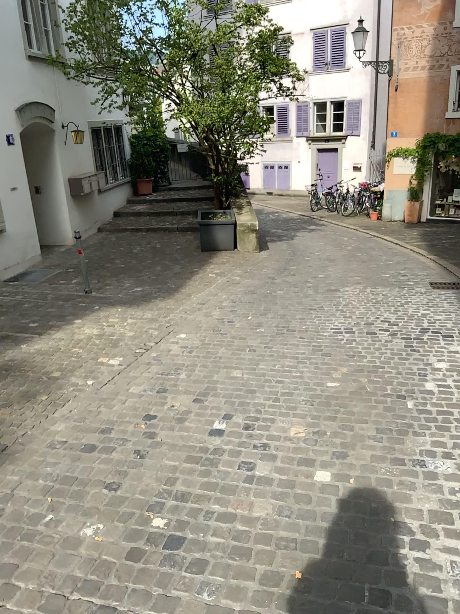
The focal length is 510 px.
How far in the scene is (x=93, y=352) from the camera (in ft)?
14.7

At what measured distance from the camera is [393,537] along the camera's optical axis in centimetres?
216

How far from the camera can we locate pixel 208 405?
344cm

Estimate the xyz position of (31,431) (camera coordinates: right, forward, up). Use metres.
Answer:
(-1.23, 3.17, -0.82)

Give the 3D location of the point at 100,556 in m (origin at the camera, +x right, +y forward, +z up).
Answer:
(-0.53, 2.12, -1.06)

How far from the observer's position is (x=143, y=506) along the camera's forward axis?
2434 mm

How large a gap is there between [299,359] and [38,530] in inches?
95.5

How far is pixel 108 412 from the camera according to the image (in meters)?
3.39

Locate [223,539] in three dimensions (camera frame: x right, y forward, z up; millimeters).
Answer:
(-27, 2195, -1029)

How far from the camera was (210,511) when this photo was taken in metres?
2.38

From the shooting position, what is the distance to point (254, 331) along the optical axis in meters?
4.95

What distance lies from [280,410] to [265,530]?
45.0 inches

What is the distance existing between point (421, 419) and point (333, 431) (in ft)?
1.83

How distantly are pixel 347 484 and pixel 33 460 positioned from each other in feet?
5.64

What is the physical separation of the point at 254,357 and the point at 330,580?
2410mm

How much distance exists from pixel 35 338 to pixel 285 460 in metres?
2.98

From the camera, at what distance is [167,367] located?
414 centimetres

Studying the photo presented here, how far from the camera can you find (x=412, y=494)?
2.43 m
